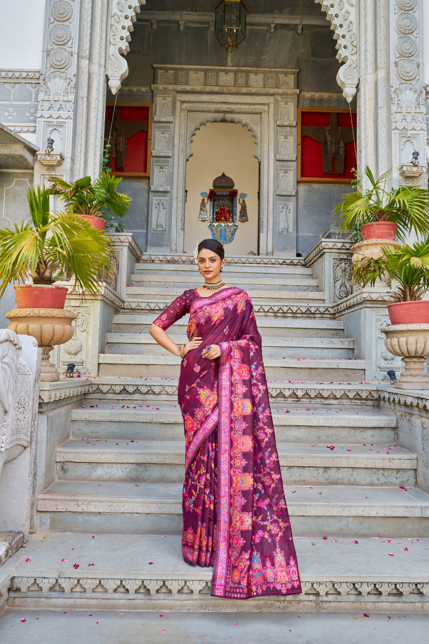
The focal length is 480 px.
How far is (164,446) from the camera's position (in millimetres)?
3020

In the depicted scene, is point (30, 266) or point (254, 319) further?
point (30, 266)

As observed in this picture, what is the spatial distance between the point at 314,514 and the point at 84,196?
348cm

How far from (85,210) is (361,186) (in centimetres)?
302

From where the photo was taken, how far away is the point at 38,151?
522cm

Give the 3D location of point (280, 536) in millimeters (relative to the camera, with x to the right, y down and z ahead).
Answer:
(288, 930, 2082)

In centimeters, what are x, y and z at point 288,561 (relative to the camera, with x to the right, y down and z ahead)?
(32, 103, 205)

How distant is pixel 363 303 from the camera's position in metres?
4.29

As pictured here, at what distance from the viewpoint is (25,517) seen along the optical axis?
7.95ft

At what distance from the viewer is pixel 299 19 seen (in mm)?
8508

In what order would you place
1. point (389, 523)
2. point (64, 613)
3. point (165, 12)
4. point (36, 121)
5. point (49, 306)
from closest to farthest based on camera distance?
point (64, 613) < point (389, 523) < point (49, 306) < point (36, 121) < point (165, 12)

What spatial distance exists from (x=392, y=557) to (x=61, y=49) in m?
5.81

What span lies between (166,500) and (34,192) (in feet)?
6.72

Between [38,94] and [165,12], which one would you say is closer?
[38,94]

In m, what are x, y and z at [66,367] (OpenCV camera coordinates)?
(-1.27, 0.39, 4.10)

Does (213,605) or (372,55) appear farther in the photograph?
(372,55)

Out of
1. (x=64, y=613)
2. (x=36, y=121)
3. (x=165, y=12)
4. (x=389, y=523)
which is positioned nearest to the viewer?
(x=64, y=613)

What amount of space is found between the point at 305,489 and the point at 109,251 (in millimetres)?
2362

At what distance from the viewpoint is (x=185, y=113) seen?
8.71m

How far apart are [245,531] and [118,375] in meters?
2.35

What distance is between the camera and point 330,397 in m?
3.72

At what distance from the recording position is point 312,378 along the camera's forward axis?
417 centimetres

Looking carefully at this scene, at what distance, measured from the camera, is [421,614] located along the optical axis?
2100 mm
